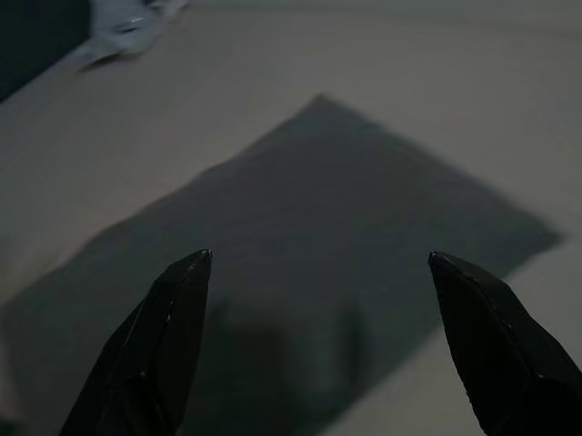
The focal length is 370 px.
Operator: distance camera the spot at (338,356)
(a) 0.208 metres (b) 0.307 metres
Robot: (a) 0.208 metres
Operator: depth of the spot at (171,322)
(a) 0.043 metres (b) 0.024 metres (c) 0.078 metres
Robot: (c) 0.078 metres
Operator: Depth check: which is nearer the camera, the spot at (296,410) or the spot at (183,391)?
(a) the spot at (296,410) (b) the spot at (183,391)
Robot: (b) the spot at (183,391)
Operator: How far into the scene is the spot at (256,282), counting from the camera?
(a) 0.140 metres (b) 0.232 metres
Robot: (b) 0.232 metres
